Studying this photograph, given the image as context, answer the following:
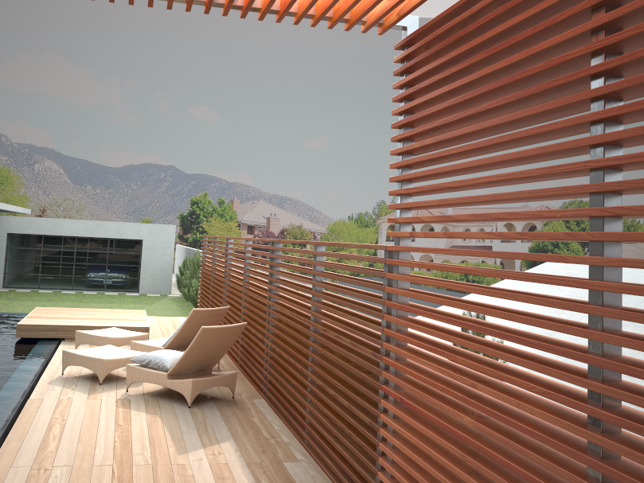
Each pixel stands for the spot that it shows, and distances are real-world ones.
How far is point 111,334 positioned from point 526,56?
27.4ft

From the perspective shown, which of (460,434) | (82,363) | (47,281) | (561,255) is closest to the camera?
(561,255)

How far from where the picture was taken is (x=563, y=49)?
2.84m

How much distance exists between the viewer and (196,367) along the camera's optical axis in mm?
7642

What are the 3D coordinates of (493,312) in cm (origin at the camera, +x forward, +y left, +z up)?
(318, -75, -31)

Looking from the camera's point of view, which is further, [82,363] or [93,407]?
[82,363]

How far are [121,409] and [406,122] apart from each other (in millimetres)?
4424

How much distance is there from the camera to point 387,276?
443 cm

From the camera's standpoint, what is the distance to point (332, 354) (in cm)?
553

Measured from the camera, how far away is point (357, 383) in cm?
492

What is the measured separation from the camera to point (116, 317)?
484 inches

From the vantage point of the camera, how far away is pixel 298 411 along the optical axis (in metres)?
6.55

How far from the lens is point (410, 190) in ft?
13.5

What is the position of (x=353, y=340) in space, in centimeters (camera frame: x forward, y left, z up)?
(512, -22, -70)

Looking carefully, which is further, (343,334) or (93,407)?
(93,407)

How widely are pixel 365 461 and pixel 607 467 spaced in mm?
2411

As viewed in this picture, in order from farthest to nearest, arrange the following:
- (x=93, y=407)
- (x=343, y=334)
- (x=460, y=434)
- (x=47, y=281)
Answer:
(x=47, y=281)
(x=93, y=407)
(x=343, y=334)
(x=460, y=434)

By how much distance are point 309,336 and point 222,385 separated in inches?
64.9

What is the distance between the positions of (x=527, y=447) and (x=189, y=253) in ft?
102

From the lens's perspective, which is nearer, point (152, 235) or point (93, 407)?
point (93, 407)

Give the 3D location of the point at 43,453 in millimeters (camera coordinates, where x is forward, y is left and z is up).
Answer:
(5520, 2151, -1632)

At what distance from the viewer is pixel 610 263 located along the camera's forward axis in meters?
2.44

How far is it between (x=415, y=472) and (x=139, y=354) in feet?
17.3
